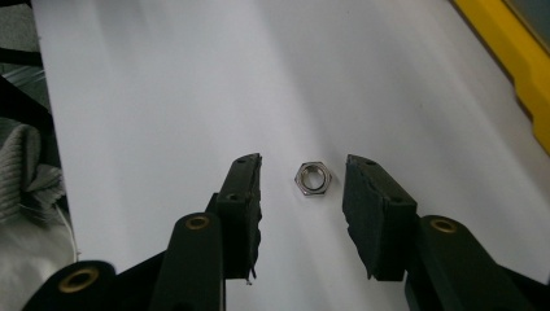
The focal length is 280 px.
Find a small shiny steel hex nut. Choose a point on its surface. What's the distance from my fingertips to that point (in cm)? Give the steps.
Where the fingertips would meet: pixel (296, 171), depth ≈ 11.2 cm
Small shiny steel hex nut: pixel (311, 166), depth ≈ 18.3 cm
Forward = object depth - fingertip depth = 18.3 - 11.2 = 7.1 cm
Right of the fingertips ≈ 1.5 cm
Down from the fingertips ≈ 0.1 cm
Straight-line distance = √(forward² + right² + down²) = √(7.1² + 1.5² + 0.1²) = 7.3 cm
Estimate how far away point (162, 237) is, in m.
0.19
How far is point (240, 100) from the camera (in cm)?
21.3
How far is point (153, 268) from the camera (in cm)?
6.3
